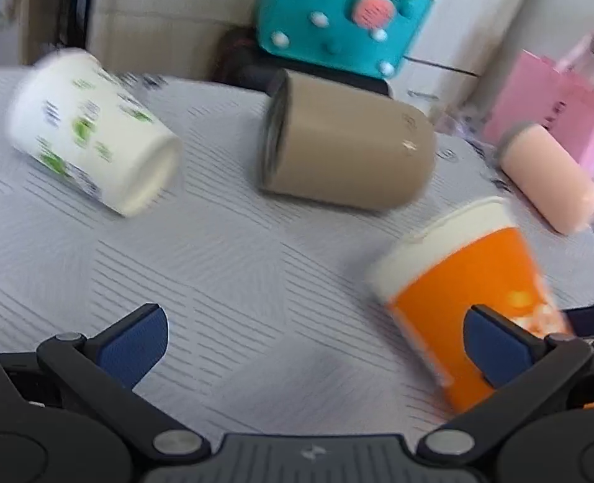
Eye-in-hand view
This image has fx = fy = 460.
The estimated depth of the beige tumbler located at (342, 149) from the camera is 26.3 cm.
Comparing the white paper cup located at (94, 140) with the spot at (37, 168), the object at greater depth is the spot at (37, 168).
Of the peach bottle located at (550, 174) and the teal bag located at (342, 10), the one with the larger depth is the teal bag.
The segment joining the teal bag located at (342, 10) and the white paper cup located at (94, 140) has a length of 66.9 cm.
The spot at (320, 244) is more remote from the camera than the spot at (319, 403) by 7.4 cm.
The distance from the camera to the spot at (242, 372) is 21.1 cm.
